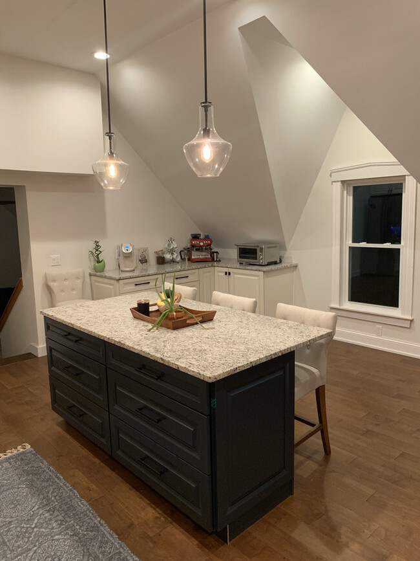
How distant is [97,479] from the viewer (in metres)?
2.52

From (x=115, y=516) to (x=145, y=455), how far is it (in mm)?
323

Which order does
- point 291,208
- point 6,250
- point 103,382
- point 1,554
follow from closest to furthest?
point 1,554 < point 103,382 < point 291,208 < point 6,250

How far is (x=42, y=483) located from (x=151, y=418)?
89 centimetres

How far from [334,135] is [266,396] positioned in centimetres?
358

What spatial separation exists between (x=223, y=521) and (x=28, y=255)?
3788 millimetres

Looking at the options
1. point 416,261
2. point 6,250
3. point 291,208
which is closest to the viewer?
point 416,261

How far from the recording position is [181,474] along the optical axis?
207cm

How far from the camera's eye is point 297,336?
234 cm

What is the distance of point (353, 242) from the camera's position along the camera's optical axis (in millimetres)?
4934

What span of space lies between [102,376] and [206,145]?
1493 mm

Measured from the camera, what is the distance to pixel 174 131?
4727mm

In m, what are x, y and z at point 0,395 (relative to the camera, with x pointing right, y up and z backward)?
(-1.88, -1.03, -3.78)

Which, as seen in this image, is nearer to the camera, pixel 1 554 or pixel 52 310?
pixel 1 554

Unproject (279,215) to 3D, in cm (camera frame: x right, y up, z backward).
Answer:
(83, 77, -502)

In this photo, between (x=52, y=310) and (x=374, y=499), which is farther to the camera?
(x=52, y=310)

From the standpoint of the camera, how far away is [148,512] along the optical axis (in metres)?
2.23

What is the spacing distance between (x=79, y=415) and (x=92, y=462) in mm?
343

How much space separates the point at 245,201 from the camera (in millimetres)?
5113

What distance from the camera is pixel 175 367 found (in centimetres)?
195

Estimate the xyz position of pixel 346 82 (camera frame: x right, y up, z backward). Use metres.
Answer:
(0.98, 1.42, -3.02)

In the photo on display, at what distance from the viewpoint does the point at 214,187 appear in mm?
5254

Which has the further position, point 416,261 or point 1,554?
point 416,261
